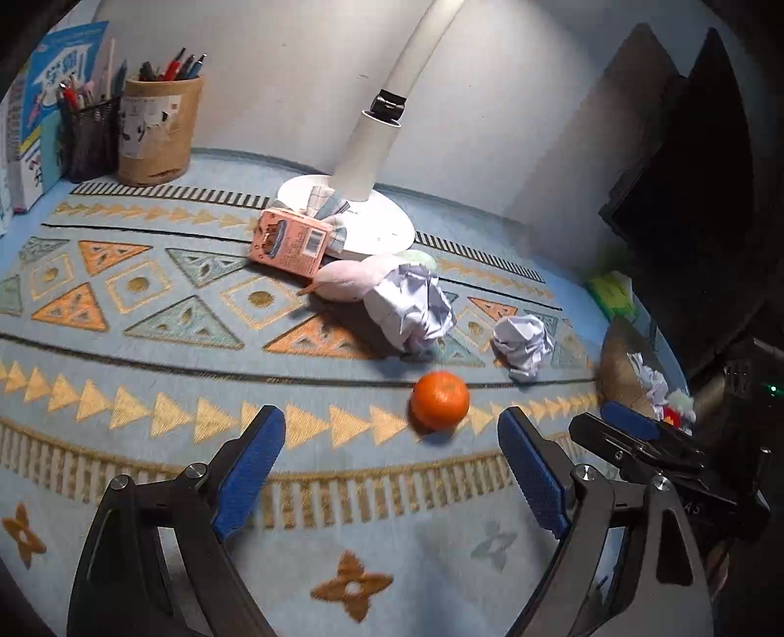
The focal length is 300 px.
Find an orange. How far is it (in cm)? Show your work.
Location: (439, 397)
Edge pixels: (430, 429), (449, 372)
Size in the image = √((449 − 430)² + (429 − 372)²) = 60 px
True size ≈ 3.8 cm
Distance from the camera = focal length × true size / size in the image = 300 × 3.8 / 60 = 19.0 cm
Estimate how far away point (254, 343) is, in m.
0.18
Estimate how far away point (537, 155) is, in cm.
37.8
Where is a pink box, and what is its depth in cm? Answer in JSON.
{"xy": [289, 242], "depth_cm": 21.1}
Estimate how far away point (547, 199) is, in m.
0.45
